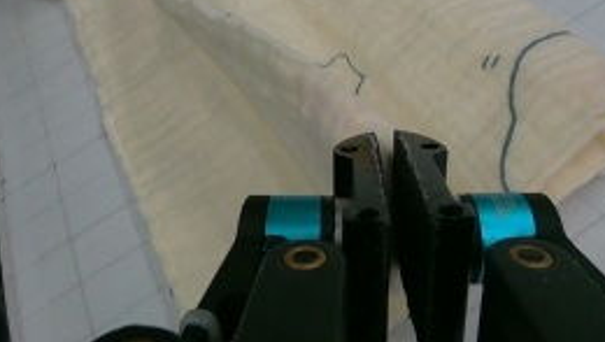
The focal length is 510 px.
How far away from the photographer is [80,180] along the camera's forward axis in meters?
0.20

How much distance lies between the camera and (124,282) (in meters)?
0.17

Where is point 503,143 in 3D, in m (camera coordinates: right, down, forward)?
(0.056, -0.008, 0.138)

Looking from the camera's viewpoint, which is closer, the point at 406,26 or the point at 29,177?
the point at 406,26

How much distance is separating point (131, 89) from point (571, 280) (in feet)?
0.64

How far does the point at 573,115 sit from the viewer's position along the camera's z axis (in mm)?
128

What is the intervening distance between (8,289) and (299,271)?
0.514 feet

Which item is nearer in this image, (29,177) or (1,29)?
(29,177)

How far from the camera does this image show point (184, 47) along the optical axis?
22.4cm

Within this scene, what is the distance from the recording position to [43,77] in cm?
24.5

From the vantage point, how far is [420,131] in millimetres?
159

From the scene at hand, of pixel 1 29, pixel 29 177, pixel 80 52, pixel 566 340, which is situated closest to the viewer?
pixel 566 340

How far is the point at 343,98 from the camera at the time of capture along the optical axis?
0.16m

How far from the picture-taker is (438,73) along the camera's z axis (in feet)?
0.54

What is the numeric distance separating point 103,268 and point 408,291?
12.0cm

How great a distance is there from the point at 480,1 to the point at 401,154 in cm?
10.3

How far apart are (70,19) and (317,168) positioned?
0.596 feet

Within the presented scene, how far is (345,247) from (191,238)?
10.1cm

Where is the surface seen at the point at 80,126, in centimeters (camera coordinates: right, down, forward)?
(-9.3, -1.9, 21.7)

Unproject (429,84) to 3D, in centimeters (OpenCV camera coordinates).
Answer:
(4.2, -2.8, 16.4)

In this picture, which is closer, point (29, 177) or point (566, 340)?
point (566, 340)

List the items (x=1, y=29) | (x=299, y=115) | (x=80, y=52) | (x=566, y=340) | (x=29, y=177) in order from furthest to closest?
(x=1, y=29) → (x=80, y=52) → (x=29, y=177) → (x=299, y=115) → (x=566, y=340)

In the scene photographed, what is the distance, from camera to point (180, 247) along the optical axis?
0.17 meters
